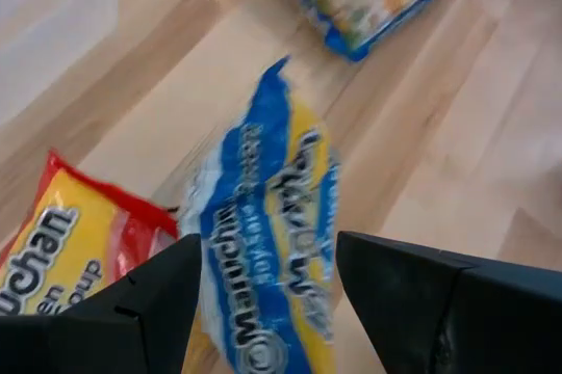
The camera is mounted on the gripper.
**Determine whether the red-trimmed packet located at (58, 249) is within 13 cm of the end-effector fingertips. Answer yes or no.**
yes

